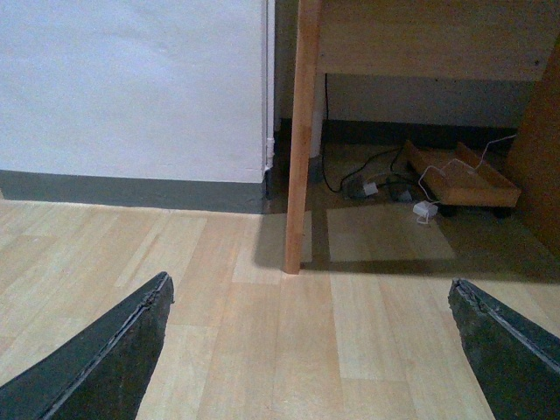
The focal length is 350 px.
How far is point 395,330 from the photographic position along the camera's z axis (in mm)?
740

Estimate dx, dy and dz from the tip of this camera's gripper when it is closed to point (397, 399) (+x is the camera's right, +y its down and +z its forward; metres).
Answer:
(0.198, 0.301, 0.504)

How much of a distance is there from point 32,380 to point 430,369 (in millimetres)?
731

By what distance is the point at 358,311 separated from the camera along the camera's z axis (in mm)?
784

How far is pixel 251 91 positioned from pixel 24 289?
2.488 feet

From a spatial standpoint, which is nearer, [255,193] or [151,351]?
[151,351]

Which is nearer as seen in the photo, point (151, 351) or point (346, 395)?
point (151, 351)

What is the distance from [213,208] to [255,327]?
0.512 metres

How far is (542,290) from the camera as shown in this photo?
0.849 m

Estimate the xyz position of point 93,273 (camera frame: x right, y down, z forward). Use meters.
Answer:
(-0.471, 0.147, 0.876)

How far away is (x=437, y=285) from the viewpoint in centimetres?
86.1

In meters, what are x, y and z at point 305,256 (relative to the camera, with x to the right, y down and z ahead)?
(0.071, 0.113, 0.950)

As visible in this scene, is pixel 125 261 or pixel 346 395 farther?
pixel 125 261

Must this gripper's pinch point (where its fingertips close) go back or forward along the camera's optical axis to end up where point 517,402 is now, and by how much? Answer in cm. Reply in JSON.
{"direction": "back", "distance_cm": 2.5}

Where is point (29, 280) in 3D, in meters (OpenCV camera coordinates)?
(-0.615, 0.161, 0.850)

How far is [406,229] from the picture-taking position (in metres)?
1.069

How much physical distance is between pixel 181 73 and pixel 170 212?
0.432m

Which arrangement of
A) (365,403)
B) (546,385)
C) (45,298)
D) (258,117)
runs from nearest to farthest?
(546,385) < (365,403) < (45,298) < (258,117)

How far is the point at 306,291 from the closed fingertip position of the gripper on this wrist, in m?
0.759

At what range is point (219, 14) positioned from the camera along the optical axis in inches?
34.29

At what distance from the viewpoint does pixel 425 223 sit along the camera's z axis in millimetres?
1098

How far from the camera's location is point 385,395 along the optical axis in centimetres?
61.4

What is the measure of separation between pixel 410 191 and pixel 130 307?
1289 millimetres

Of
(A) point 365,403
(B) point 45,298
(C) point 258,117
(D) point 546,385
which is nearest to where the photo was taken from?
(D) point 546,385

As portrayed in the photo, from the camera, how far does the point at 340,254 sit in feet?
3.162

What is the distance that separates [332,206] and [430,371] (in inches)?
24.49

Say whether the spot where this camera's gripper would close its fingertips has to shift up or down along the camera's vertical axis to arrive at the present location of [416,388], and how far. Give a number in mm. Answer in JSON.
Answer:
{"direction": "down", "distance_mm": 292}
